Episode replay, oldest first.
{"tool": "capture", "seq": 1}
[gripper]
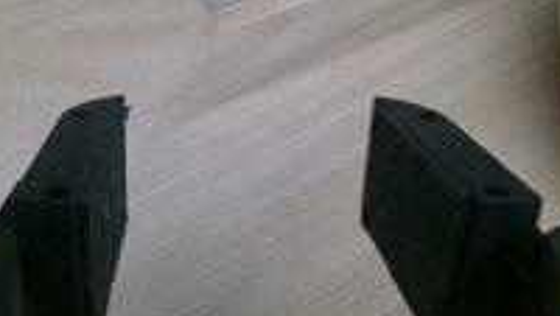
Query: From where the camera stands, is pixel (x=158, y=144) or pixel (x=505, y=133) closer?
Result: Pixel (x=158, y=144)
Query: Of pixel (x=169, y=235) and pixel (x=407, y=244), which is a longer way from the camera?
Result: Pixel (x=169, y=235)
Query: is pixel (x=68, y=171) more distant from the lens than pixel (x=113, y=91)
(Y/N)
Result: N
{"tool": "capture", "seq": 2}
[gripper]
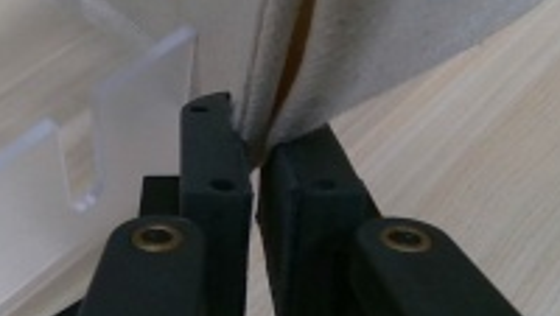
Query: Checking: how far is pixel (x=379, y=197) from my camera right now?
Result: 20.6cm
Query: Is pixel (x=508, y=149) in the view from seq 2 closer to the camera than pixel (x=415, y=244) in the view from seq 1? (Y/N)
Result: N
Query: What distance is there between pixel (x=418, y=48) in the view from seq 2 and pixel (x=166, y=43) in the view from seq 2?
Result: 5.7cm
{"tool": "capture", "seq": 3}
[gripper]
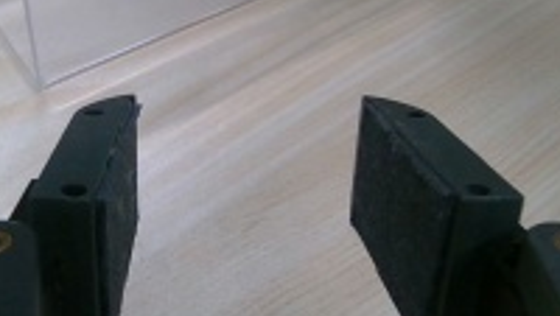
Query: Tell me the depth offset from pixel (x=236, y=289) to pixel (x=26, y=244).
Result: -8.6cm
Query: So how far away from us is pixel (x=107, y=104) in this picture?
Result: 10.6cm
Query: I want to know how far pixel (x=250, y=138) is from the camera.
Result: 18.3cm
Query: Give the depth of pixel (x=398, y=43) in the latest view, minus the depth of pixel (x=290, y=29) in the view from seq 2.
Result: 13.0cm
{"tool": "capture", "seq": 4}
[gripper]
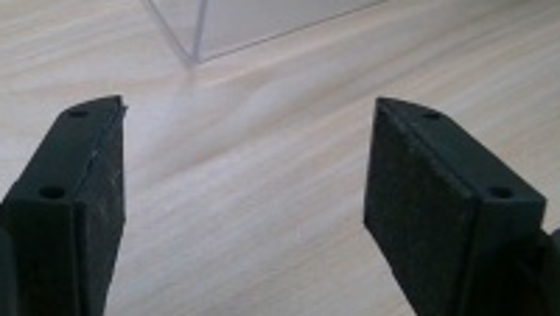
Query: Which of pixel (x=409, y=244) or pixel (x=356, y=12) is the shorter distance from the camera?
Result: Pixel (x=409, y=244)
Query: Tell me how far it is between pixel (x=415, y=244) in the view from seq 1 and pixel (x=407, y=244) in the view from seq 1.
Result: 0.3cm
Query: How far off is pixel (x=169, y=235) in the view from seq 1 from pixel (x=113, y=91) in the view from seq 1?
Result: 4.4cm
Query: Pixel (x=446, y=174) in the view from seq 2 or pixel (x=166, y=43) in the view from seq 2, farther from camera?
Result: Pixel (x=446, y=174) in the view from seq 2
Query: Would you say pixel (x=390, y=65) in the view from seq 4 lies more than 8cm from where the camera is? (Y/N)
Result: Y
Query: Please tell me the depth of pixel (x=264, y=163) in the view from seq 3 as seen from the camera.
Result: 18.0cm
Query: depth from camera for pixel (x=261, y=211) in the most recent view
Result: 15.9cm
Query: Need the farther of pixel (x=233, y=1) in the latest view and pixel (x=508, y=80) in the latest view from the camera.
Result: Pixel (x=508, y=80) in the latest view
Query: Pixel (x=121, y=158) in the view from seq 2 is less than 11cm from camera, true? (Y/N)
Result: N
